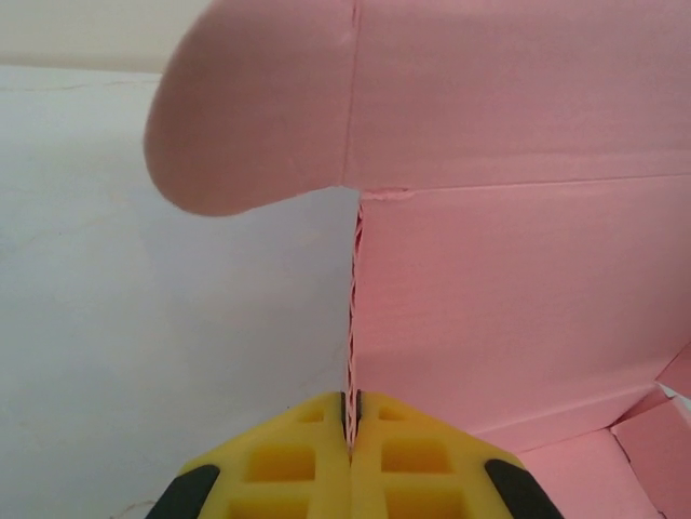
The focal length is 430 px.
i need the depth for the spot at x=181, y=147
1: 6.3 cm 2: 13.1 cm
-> 1
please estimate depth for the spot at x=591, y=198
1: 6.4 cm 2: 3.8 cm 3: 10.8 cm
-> 3
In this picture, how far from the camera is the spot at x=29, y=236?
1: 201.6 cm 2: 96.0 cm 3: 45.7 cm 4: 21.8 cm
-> 4
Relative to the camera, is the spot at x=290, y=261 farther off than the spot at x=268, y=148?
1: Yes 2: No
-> 1
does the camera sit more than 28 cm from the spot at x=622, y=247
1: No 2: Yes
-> 1
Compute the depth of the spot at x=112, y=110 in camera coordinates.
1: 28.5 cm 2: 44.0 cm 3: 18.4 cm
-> 1
